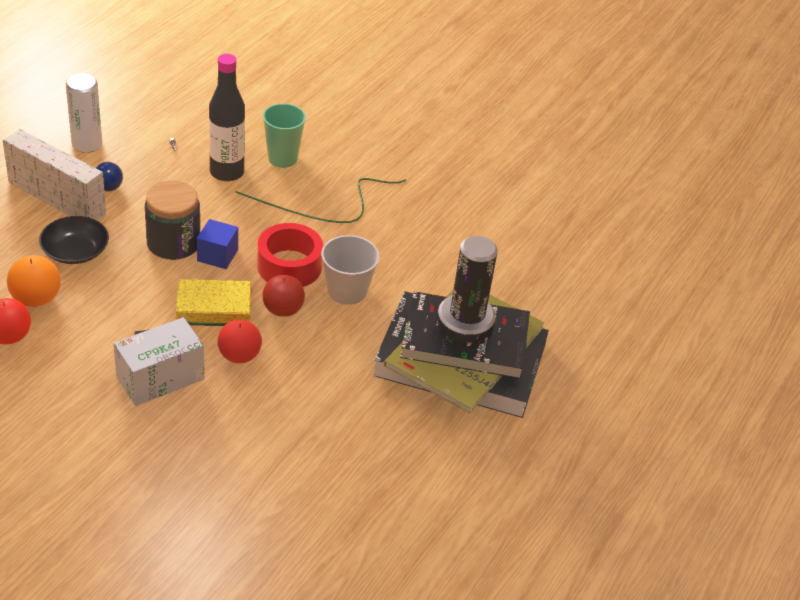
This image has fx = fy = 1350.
What's the actual width across the bottle? Answer in a sentence.
The physical width of the bottle comes out to 0.06 metres.
What's the depth of the bottle in this frame? Answer in a sentence.
The z-distance from the camera to the bottle is 2.23 metres.
How far does the box at (159, 361) extend at its longest? Answer in a sentence.
In the real world, the longest dimension of the box at (159, 361) is about 0.13 metres.
Tell me how wide the box at (159, 361) is. Answer in a sentence.
The physical width of the box at (159, 361) comes out to 0.09 metres.
Any idea how wide the can at (473, 279) is? Answer in a sentence.
The can at (473, 279) is roughly 0.05 metres across.
